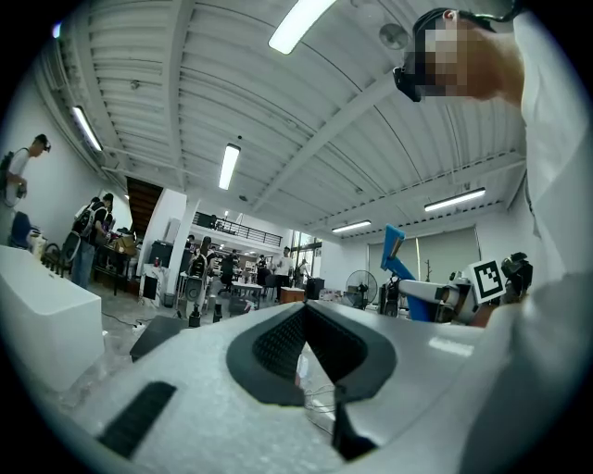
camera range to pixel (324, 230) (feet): 16.3
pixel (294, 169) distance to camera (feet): 6.7
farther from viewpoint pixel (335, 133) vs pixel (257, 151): pixel (257, 151)
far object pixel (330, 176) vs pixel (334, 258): pixel (334, 258)
